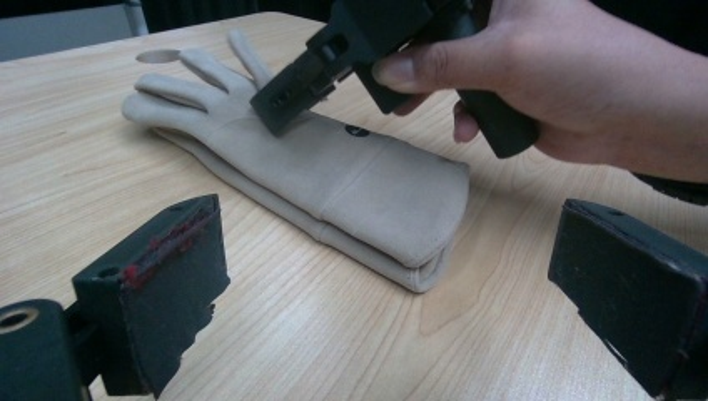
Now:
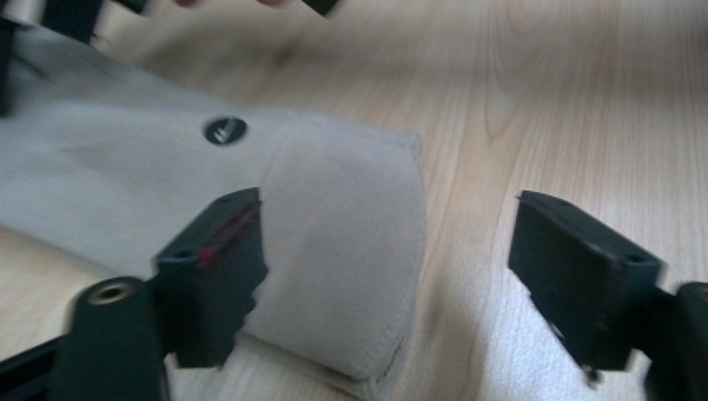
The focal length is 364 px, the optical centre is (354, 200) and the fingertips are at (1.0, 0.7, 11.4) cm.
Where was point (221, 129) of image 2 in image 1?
[355, 130]
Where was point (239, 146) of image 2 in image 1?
[363, 138]
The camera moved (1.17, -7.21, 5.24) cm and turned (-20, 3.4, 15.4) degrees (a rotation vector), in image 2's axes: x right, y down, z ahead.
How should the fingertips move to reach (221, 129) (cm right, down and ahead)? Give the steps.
Match in image 1: (355, 130)
Lens distortion: small
With the camera's turn undone = (355, 130) rotated by (20, -3.4, -15.4) degrees = (292, -11)
Disparity in y = -11 − 129 = -140 px
Pixels from centre = -11 − 200 = -211 px
Depth = (focal length × move down − pixels from centre × move ahead) / disparity = (364 × (-7.21) − (-211) × 5.24) / (-140) = (-2624.44 − (-1105.64)) / (-140) = -1518.8 / (-140) = 10.8 cm
Right of the camera = (x − centre x) × depth / focal length = (221 − 354) × 10.8 / 364 = -3.9 cm
Down from the camera = (y − centre y) × depth / focal length = (129 − 200) × 10.8 / 364 = -2.1 cm
Offset = (right, down, depth) − fingertips = (-3.9, -2.1, 10.8) − (1.0, 0.7, 11.4) = (-4.9, -2.8, -0.6) cm
Between the fingers? no
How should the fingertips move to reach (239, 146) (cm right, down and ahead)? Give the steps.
Match in image 1: (363, 138)
Lens distortion: small
With the camera's turn undone = (363, 138) rotated by (20, -3.4, -15.4) degrees = (303, -3)
Disparity in y = -3 − 146 = -149 px
Pixels from centre = -3 − 200 = -203 px
Depth = (focal length × move down − pixels from centre × move ahead) / disparity = (364 × (-7.21) − (-203) × 5.24) / (-149) = (-2624.44 − (-1063.72)) / (-149) = -1560.72 / (-149) = 10.5 cm
Right of the camera = (x − centre x) × depth / focal length = (239 − 354) × 10.5 / 364 = -3.3 cm
Down from the camera = (y − centre y) × depth / focal length = (146 − 200) × 10.5 / 364 = -1.6 cm
Offset = (right, down, depth) − fingertips = (-3.3, -1.6, 10.5) − (1.0, 0.7, 11.4) = (-4.3, -2.3, -0.9) cm
Between the fingers? no
